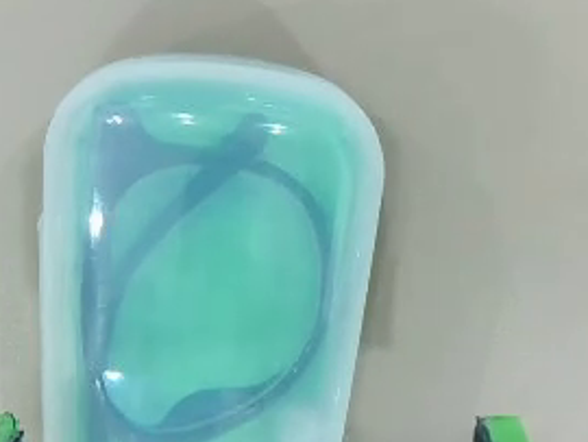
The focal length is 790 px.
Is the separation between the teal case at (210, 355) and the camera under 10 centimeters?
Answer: no
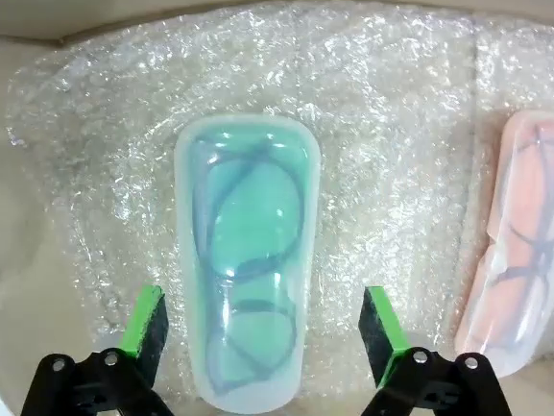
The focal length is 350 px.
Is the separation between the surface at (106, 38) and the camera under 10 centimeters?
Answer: no
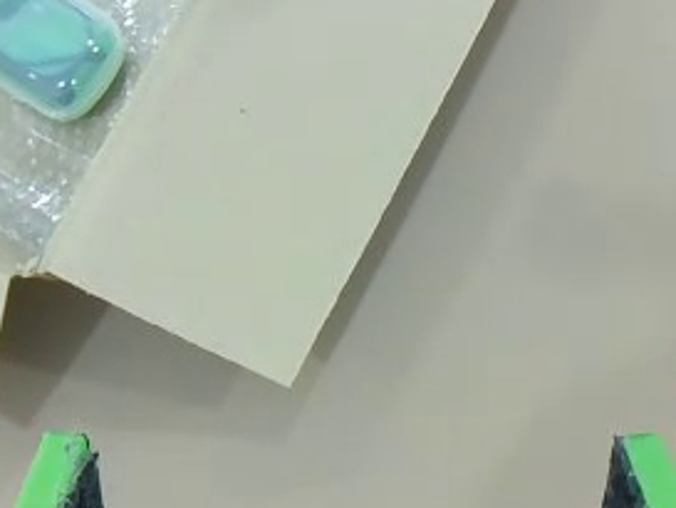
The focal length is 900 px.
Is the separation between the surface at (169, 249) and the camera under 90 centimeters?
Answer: yes
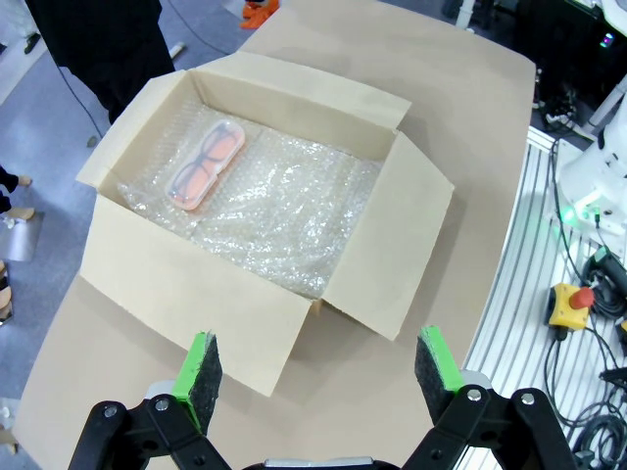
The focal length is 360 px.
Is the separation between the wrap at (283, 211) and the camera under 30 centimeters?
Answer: no
